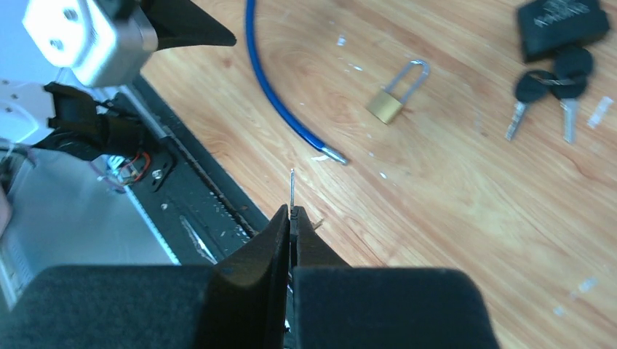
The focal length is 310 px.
Now determine: the brass padlock at (x=385, y=107) or the spot at pixel (x=108, y=17), which is farther from the camera?
brass padlock at (x=385, y=107)

Find the distance between the spot at pixel (x=402, y=185) and the camera. I need it in metres. Leave out the unit.
0.327

Along the viewing direction, how far away is the spot at pixel (x=68, y=234)? I need it in metres. Leave out the unit.
0.611

Which is further into the scene, the black padlock at (x=562, y=25) or the spot at pixel (x=90, y=22)?
black padlock at (x=562, y=25)

Would the wooden table at (x=451, y=204) be farther from the viewpoint than the spot at pixel (x=151, y=204)? Reply YES or NO.
NO

Estimate the distance that separates the brass padlock at (x=385, y=107) and the black padlock at (x=562, y=25). I need it in metres. Leave out the unit.
0.156

I'm trying to figure out if the spot at pixel (x=237, y=36) or the spot at pixel (x=425, y=113) is closer to the camera. Which?
spot at pixel (x=425, y=113)

